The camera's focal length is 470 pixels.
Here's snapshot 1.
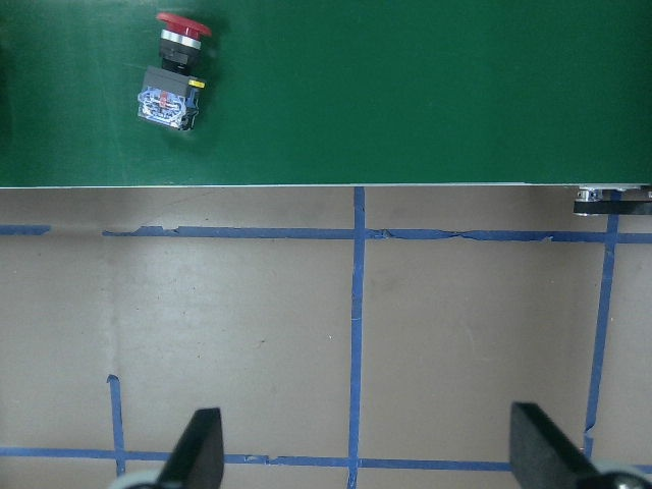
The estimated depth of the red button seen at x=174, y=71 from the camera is 0.359 meters.
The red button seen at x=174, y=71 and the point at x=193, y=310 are 0.228 meters apart.
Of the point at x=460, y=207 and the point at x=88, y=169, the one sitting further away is the point at x=460, y=207.
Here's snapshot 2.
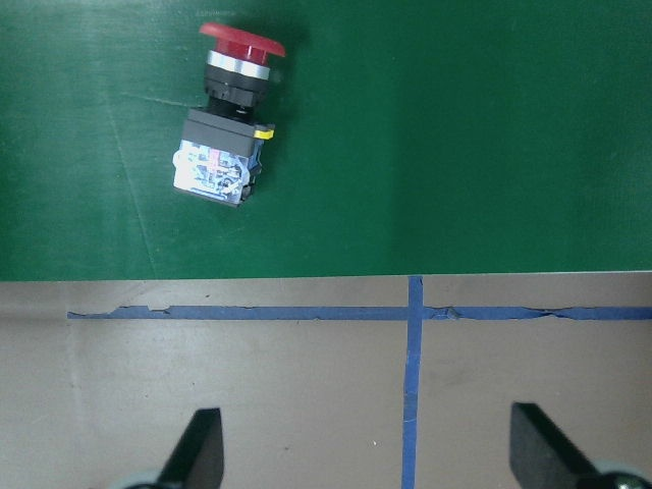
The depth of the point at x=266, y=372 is 0.350 meters.
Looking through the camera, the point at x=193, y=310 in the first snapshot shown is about 0.472 meters away.
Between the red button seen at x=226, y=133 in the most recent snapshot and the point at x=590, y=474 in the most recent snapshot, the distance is 0.185 meters.
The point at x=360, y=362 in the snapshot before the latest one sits 0.476 meters from the camera.
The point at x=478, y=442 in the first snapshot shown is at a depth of 0.485 meters.
